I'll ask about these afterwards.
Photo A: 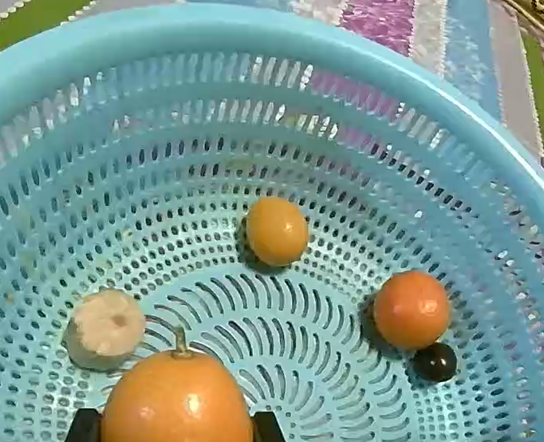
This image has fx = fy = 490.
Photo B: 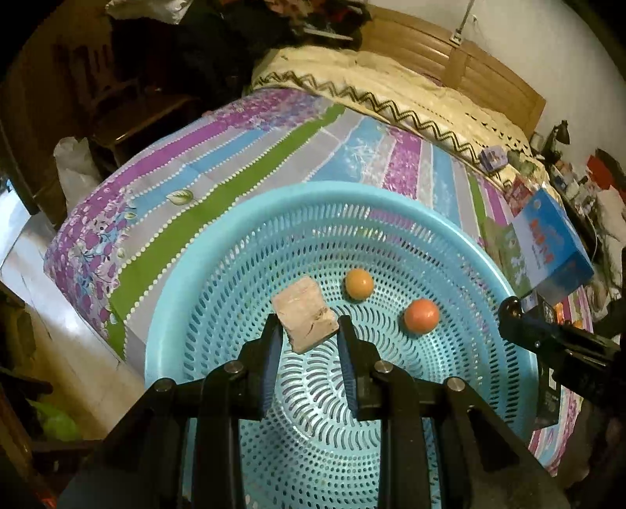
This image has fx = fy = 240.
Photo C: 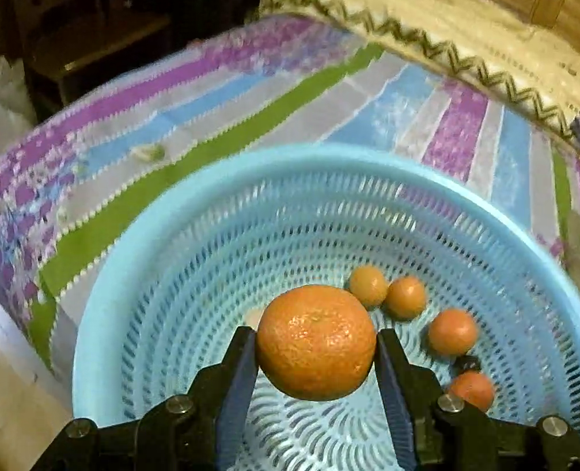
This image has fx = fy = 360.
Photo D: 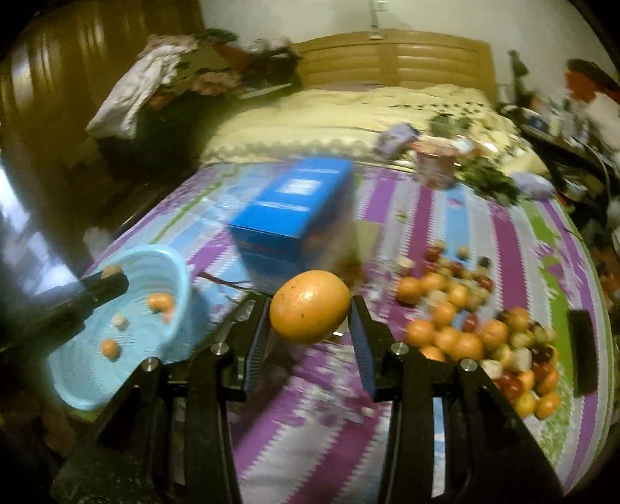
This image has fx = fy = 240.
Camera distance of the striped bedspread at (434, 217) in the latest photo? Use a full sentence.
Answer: The range from the camera to the striped bedspread at (434, 217) in the latest photo is 0.465 metres.
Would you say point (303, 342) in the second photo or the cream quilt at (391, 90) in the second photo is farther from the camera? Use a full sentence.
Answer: Depth comparison of point (303, 342) in the second photo and the cream quilt at (391, 90) in the second photo: the farther is the cream quilt at (391, 90) in the second photo.
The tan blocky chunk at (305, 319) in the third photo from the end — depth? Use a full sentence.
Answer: The z-distance from the camera to the tan blocky chunk at (305, 319) in the third photo from the end is 0.111 metres.
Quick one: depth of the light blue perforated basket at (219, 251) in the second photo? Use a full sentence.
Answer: In camera coordinates, the light blue perforated basket at (219, 251) in the second photo has a depth of 0.168 metres.
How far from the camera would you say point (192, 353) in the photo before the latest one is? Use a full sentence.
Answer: The depth at point (192, 353) in the photo before the latest one is 0.238 metres.
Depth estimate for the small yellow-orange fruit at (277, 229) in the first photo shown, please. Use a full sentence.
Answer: The small yellow-orange fruit at (277, 229) in the first photo shown lies at roughly 0.259 metres from the camera.
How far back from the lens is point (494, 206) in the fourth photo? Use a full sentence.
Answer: Measured from the camera, point (494, 206) in the fourth photo is 0.445 metres away.
